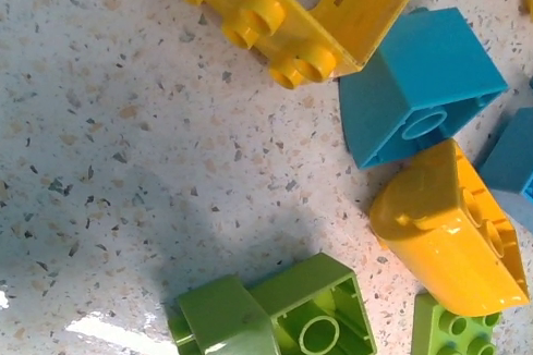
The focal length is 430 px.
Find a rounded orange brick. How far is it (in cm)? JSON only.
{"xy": [448, 233], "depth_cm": 11.7}
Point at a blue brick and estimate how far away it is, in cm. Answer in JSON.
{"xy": [423, 85], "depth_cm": 10.7}
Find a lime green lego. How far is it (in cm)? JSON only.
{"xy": [269, 345], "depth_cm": 10.8}
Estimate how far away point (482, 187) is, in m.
0.137
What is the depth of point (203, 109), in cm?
11.9
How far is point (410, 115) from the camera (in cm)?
11.7
